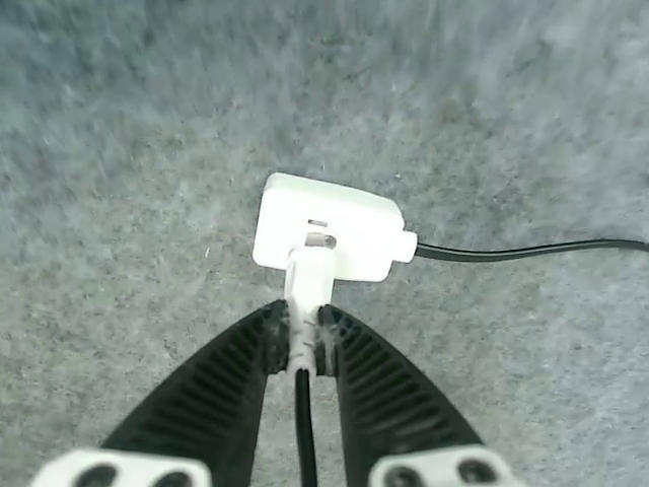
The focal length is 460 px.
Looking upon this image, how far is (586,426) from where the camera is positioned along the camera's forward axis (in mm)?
231

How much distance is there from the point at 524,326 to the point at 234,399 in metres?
0.15

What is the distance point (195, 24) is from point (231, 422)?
118 mm

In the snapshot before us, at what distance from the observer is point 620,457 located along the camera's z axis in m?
0.24

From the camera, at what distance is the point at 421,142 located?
0.16 metres

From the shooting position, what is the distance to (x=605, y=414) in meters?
0.23

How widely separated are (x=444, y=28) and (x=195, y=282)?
13.0 centimetres

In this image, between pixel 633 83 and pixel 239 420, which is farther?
pixel 633 83

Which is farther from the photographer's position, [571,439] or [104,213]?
[571,439]

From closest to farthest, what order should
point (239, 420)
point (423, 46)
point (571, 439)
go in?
point (239, 420) → point (423, 46) → point (571, 439)

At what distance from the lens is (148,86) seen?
15.1 cm

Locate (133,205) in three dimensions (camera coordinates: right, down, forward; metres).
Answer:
(-0.075, -0.014, 0.169)

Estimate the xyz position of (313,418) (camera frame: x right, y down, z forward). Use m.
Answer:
(-0.010, 0.084, 0.220)

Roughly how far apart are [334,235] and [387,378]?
6.2 centimetres

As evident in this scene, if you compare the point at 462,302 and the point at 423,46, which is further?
the point at 462,302

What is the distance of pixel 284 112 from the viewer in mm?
156

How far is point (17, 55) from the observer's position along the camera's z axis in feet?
0.47

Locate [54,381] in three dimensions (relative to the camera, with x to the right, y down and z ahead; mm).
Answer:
(-126, 62, 206)

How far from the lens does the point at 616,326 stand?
20.2 cm

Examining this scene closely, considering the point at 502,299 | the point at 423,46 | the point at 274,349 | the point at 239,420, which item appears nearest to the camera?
the point at 239,420

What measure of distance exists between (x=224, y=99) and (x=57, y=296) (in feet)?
0.35

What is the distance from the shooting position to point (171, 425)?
84 mm

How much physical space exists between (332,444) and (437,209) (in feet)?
0.43
